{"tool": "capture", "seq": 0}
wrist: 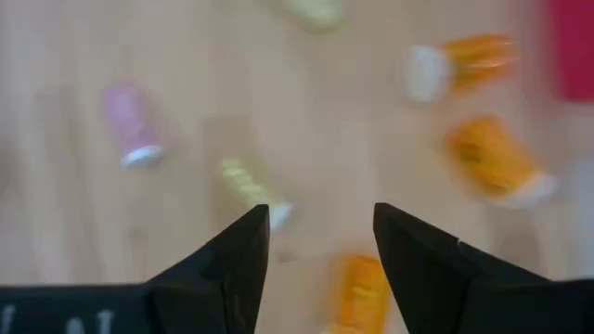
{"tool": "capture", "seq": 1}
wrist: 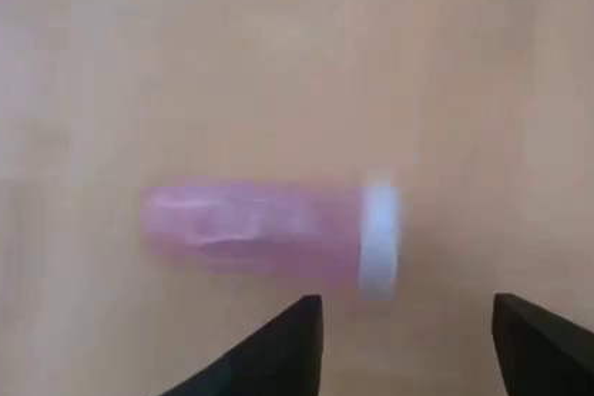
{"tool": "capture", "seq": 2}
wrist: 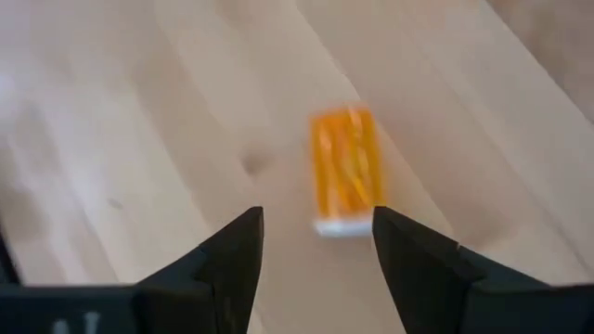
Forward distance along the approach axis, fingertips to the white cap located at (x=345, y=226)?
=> approximately 4.4 cm
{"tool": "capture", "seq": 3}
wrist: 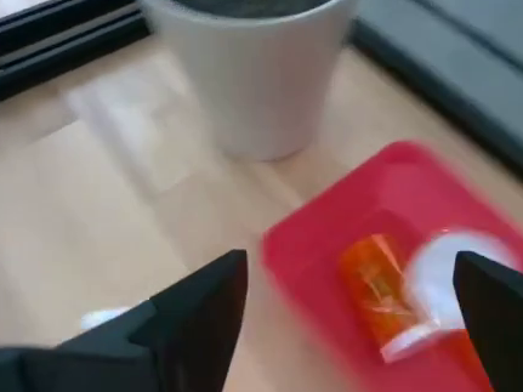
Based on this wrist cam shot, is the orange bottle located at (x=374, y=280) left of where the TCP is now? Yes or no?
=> no
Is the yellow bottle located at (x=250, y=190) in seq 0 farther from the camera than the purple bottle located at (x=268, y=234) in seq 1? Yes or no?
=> yes
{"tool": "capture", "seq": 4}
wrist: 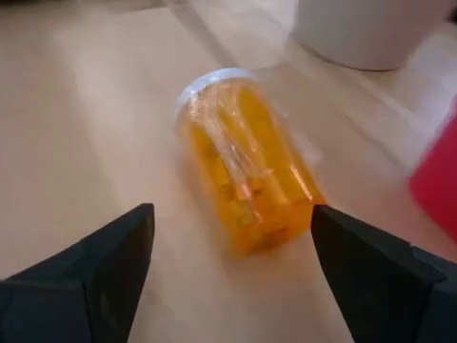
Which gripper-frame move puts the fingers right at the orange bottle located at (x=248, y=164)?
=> right: 0.7 cm, up: 1.7 cm and forward: 1.7 cm
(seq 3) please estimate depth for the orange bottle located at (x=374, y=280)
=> approximately 24.0 cm
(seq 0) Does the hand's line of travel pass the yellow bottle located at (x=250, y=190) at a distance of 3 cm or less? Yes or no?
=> no
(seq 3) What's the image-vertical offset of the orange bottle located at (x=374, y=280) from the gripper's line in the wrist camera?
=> down: 7.0 cm
